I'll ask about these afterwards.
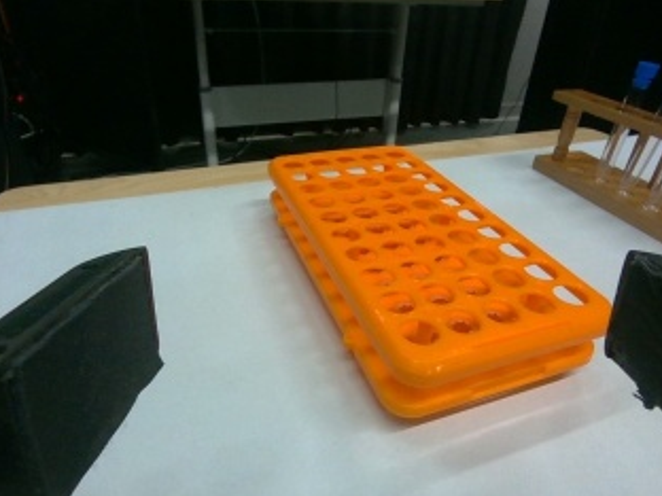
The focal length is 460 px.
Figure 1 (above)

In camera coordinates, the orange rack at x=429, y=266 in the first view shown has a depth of 256 millimetres.
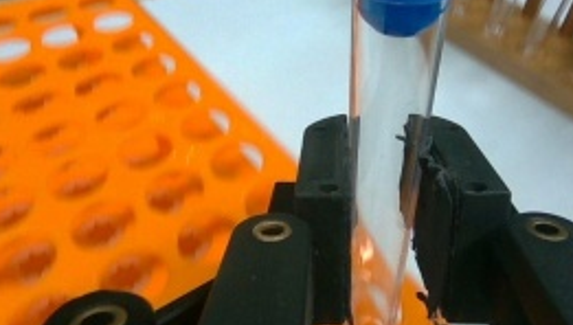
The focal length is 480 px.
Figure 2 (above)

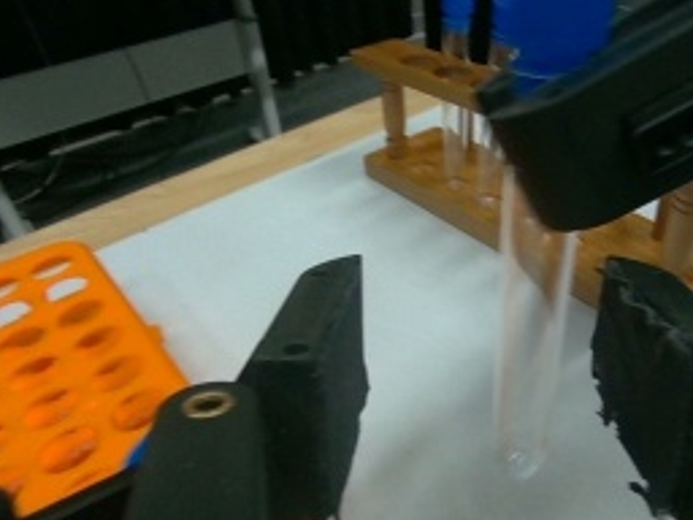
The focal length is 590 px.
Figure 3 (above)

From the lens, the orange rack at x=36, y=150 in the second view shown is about 170 millimetres away.
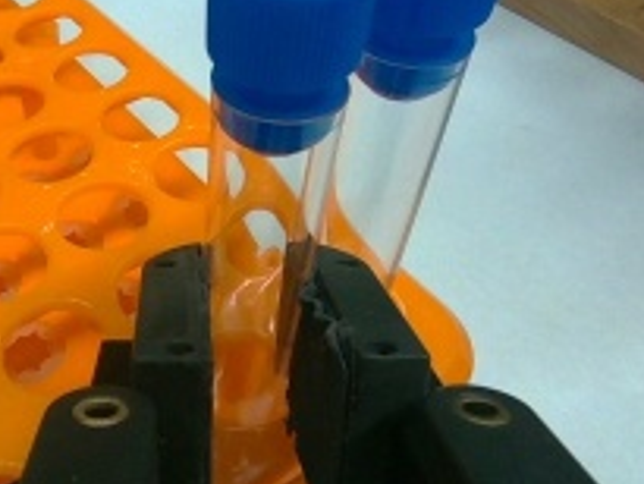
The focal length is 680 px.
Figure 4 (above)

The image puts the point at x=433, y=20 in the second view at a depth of 60 millimetres.
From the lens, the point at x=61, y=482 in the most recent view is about 56 millimetres away.
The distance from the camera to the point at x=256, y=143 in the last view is 62 millimetres.
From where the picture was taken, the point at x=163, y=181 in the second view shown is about 160 millimetres away.
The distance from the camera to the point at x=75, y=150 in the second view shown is 169 millimetres.
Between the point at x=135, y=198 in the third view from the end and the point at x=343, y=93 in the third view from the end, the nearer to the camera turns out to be the point at x=135, y=198 in the third view from the end.
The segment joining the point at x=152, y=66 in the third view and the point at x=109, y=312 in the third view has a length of 1597 millimetres.
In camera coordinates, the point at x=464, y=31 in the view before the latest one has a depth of 310 millimetres.
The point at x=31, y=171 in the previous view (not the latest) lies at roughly 1986 millimetres from the camera.
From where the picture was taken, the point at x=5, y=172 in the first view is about 1270 millimetres away.
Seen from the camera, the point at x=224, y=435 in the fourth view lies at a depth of 91 millimetres.
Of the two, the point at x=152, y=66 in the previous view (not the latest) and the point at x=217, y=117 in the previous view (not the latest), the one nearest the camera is the point at x=152, y=66 in the previous view (not the latest).
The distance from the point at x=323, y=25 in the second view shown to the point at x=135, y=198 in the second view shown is 215 millimetres.
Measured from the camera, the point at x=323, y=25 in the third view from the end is 326 millimetres away.
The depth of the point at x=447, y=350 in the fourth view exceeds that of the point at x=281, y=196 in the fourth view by 49 millimetres.
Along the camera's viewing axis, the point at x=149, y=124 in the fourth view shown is 160 millimetres out.
